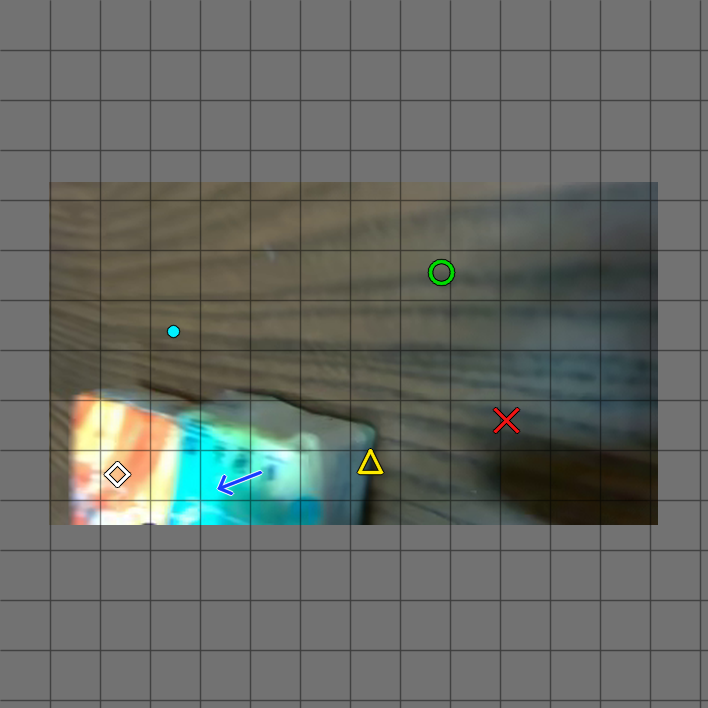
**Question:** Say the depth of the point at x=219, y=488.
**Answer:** 11.4 cm.

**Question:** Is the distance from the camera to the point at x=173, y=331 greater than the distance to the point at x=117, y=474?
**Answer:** Yep.

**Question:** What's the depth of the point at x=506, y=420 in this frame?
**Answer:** 11.2 cm.

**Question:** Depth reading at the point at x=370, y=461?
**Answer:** 12.9 cm.

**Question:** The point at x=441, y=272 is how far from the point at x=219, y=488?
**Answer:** 7.4 cm.

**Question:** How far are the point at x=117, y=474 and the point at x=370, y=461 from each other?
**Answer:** 7.8 cm.

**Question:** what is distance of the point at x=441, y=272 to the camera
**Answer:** 11.9 cm.

